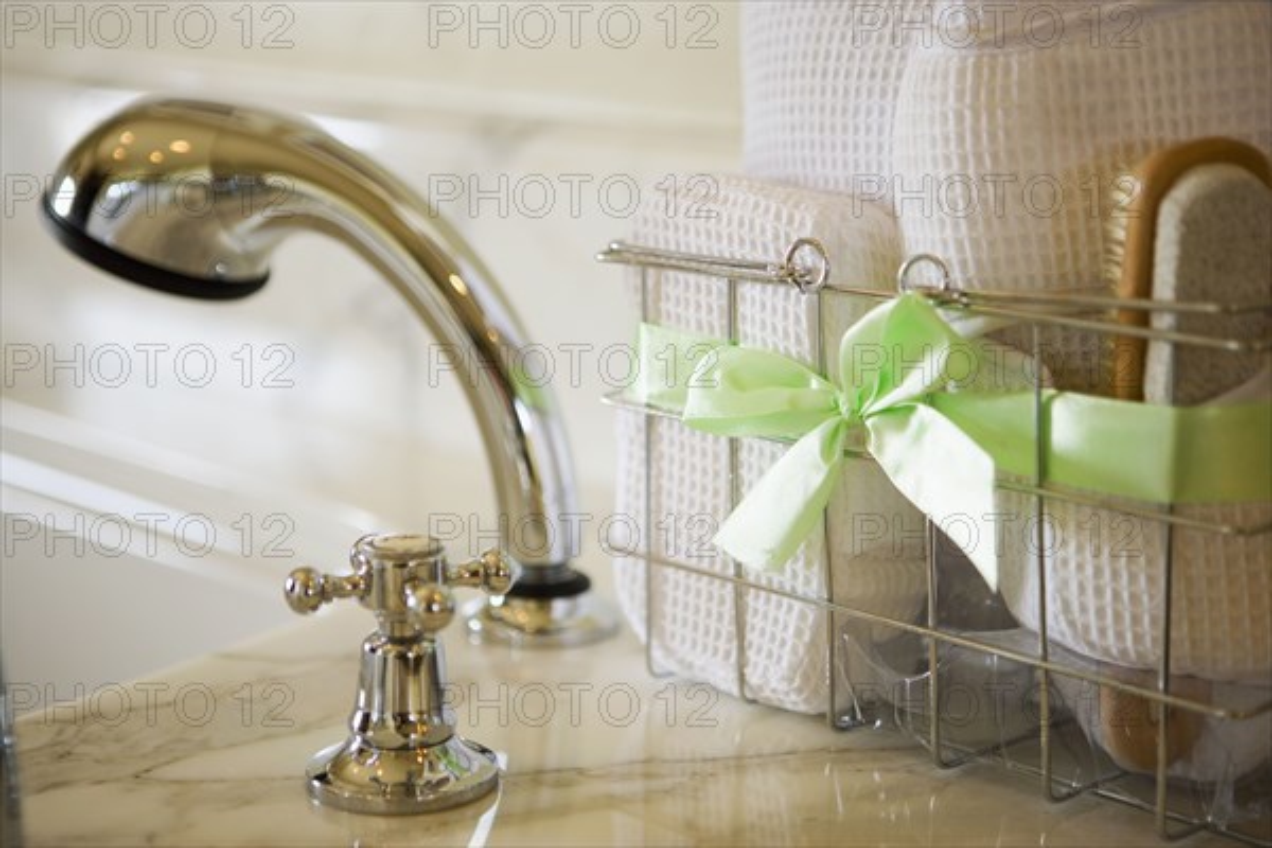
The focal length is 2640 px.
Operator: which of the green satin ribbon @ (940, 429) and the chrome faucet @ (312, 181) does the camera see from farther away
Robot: The chrome faucet is farther.
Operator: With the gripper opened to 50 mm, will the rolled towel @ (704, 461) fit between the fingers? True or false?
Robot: False.
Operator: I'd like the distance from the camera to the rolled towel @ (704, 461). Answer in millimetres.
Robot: 820 mm.
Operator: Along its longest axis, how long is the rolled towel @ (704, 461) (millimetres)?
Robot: Around 155 mm, longest side.
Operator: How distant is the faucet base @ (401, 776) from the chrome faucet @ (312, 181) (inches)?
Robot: 8.4 in
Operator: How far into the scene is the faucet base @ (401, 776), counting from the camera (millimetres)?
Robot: 767 mm, roughly.
